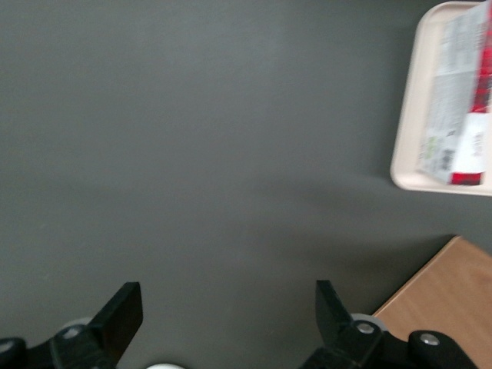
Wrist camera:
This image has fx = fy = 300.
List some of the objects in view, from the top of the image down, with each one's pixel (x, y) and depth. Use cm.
white plastic tray: [430, 31], 42.0 cm
brown wooden board: [451, 295], 43.5 cm

